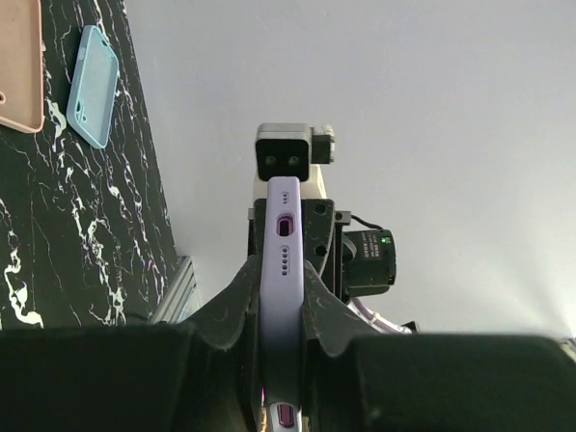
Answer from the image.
- From where this photo was taken, how far away is the surface at <307, 89>?
- 71.5 cm
- What distance is the surface at <81, 40> from the camera at?
- 47.2 cm
- How far does the surface at <176, 206> lie from the point of view of this shot?
- 78.9 cm
- depth from camera for the surface at <236, 56>
- 69.7 cm
- Work out which of the surface at <110, 226> and the surface at <3, 229> is closer to the camera.
- the surface at <3, 229>
- Give the 3D distance separating the surface at <81, 40> and the surface at <176, 206>.
- 37.8 cm
- Camera distance of the surface at <382, 252>?
- 35.2 cm
